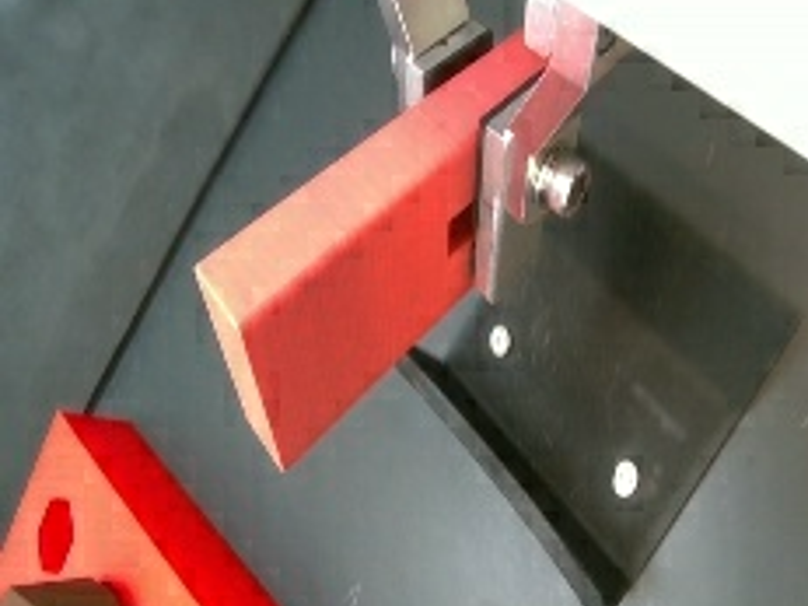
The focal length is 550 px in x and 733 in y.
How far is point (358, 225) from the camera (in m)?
0.112
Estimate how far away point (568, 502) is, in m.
0.249
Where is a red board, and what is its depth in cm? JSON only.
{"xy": [320, 299], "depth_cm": 11.1}
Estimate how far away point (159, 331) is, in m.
0.390
